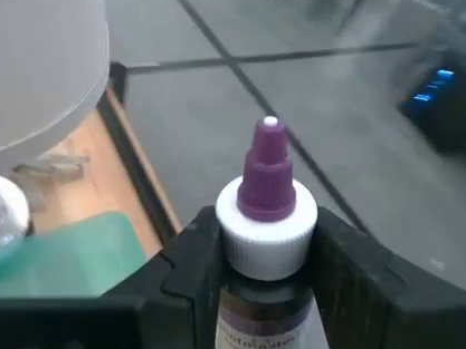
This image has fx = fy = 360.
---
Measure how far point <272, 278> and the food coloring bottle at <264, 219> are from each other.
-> 1.7 cm.
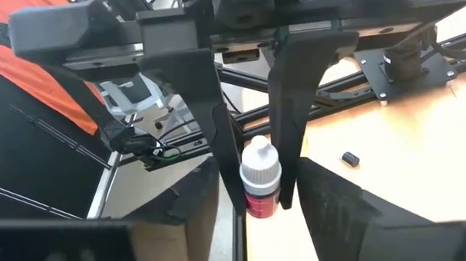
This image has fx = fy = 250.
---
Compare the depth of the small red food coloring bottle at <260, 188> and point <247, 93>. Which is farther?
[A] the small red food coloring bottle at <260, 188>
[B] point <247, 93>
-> [B] point <247, 93>
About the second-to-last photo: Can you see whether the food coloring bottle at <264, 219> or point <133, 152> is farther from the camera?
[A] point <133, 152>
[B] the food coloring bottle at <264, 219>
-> [A] point <133, 152>
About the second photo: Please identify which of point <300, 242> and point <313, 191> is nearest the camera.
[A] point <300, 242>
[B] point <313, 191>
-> [B] point <313, 191>
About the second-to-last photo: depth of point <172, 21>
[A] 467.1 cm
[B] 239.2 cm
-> [B] 239.2 cm
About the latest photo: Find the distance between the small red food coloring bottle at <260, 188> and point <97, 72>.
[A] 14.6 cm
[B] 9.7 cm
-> [B] 9.7 cm
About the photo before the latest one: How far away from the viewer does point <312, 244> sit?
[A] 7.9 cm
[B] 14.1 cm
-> [A] 7.9 cm
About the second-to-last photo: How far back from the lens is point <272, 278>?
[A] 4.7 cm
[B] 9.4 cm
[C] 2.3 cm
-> [B] 9.4 cm
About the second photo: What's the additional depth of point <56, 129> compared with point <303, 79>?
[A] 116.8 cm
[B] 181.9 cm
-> [B] 181.9 cm
